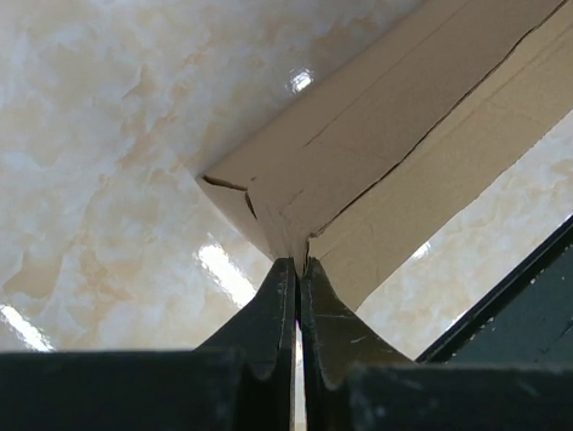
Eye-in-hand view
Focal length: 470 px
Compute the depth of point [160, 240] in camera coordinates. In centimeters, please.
about 34.0 centimeters
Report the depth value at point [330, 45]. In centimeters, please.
about 35.9 centimeters
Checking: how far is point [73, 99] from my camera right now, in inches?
about 12.5 inches
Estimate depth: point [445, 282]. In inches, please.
about 15.8 inches
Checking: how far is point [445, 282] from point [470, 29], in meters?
about 0.241 meters
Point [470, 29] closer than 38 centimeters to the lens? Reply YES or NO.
YES
